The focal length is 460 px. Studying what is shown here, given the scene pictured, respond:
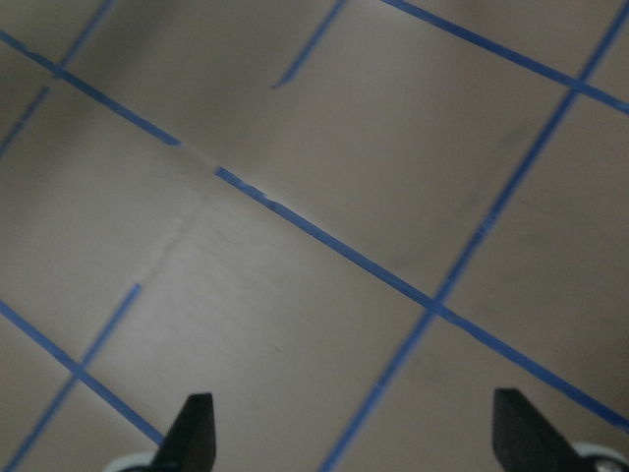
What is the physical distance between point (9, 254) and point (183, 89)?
0.835 feet

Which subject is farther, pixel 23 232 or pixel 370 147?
pixel 23 232

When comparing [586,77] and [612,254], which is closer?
[612,254]

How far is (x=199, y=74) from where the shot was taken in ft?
1.590

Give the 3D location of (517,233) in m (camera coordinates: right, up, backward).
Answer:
(0.176, 0.002, -0.400)

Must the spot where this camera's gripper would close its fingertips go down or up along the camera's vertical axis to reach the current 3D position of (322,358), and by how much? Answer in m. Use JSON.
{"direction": "down", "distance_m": 0.052}

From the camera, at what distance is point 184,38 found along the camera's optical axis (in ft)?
1.629

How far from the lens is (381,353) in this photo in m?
0.402

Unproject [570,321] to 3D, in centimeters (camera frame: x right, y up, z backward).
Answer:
(21.2, -7.1, -38.1)

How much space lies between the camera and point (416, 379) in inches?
15.50

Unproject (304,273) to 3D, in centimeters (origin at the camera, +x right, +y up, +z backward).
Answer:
(-1.2, -3.5, -42.6)

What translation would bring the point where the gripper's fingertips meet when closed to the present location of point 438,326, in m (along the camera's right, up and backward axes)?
(0.095, -0.021, -0.238)

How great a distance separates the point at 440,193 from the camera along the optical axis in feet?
1.370

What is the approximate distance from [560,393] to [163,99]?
0.468 metres

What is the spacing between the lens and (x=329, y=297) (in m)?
0.418

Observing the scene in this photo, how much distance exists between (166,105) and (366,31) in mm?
221

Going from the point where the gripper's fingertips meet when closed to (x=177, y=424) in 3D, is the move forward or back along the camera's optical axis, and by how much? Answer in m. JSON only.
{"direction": "back", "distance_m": 0.036}

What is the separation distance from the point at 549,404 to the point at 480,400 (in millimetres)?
55

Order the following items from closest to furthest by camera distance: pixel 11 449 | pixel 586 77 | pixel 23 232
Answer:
pixel 586 77, pixel 11 449, pixel 23 232

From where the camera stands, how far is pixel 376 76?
0.449m

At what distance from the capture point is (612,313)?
0.376 m

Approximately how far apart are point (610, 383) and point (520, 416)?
1.021 feet

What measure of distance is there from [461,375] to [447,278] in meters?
0.082

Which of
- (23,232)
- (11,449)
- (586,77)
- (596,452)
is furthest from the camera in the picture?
(23,232)

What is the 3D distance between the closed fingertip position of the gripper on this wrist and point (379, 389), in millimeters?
253

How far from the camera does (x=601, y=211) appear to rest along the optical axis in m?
0.391

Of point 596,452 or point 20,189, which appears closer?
point 596,452
